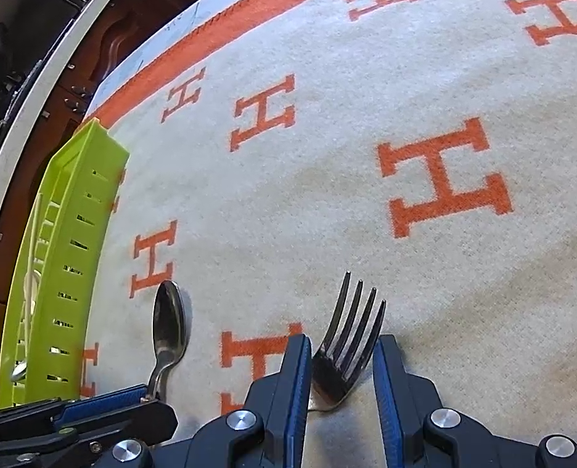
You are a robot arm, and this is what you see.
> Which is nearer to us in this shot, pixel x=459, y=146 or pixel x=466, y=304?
pixel x=466, y=304
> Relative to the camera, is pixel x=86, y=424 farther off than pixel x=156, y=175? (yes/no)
no
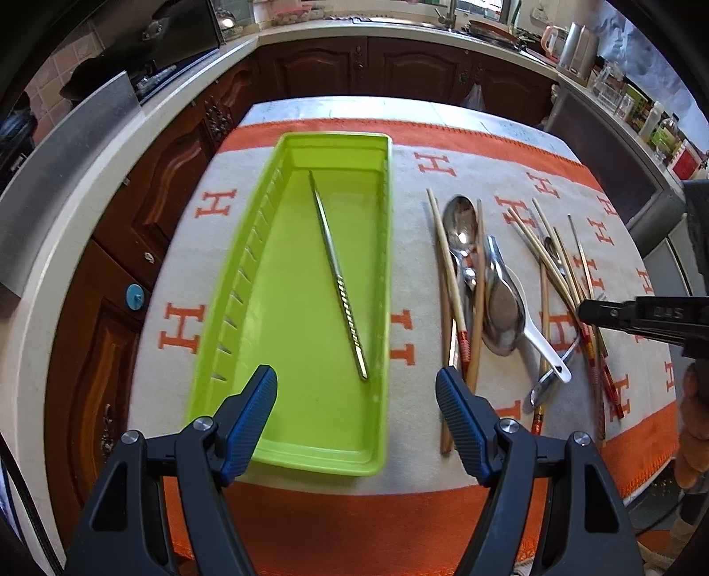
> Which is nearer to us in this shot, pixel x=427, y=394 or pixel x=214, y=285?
pixel x=427, y=394
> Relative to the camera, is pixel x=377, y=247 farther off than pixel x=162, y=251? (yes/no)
no
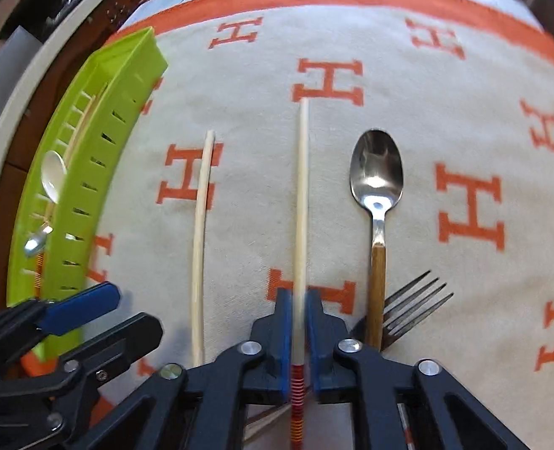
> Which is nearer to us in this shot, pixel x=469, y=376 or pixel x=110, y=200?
pixel x=469, y=376
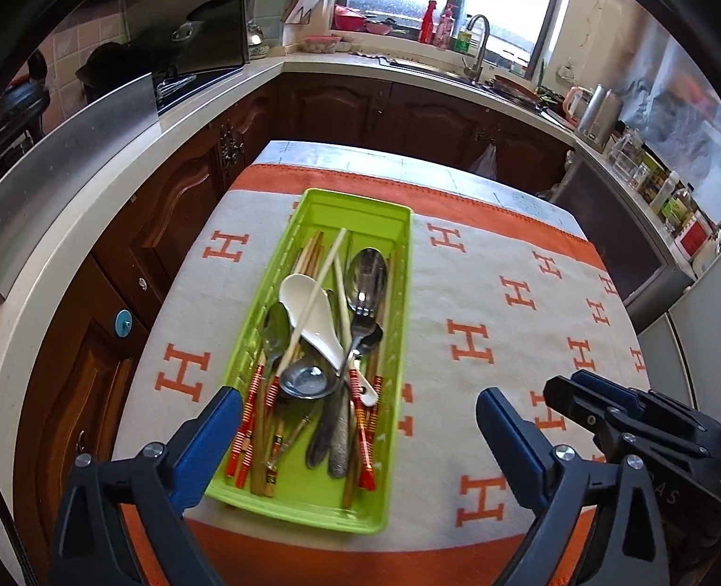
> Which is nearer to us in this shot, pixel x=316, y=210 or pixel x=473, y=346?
pixel x=473, y=346
